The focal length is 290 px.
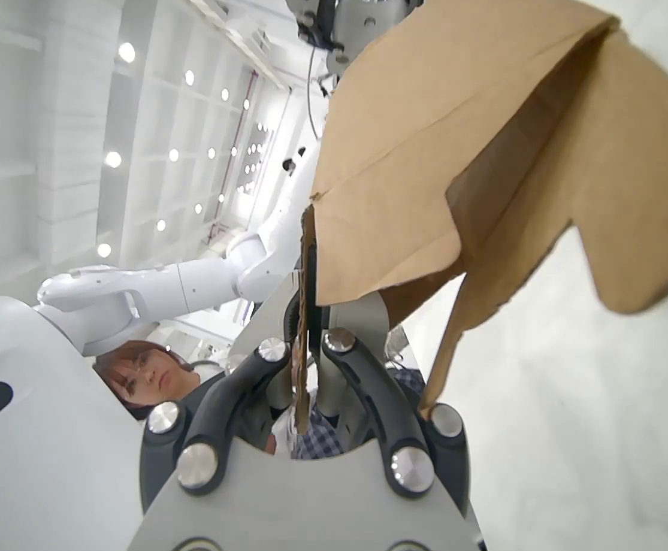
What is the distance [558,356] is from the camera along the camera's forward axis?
0.244 metres

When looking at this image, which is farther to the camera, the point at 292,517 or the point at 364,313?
the point at 364,313

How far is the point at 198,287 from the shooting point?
1.424ft

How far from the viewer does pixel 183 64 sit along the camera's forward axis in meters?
4.441

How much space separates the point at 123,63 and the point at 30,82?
1.309 metres

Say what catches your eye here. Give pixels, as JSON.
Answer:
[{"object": "carton", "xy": [422, 144]}]

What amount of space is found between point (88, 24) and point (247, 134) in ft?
11.651

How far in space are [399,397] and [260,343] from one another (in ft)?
0.153

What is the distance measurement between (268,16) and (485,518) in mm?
6597

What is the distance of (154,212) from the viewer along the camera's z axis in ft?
16.625

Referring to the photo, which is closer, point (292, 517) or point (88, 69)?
point (292, 517)

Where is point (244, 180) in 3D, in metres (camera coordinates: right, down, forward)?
(-2.116, -2.201, 6.529)

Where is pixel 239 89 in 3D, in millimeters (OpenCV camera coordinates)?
(-2087, -4111, 6029)

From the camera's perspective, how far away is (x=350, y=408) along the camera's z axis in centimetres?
8.6

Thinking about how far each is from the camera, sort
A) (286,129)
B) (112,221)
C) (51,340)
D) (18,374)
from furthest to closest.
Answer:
(286,129) → (112,221) → (51,340) → (18,374)

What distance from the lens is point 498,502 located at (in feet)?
0.815

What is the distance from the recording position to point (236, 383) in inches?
3.02

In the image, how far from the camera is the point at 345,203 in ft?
0.290
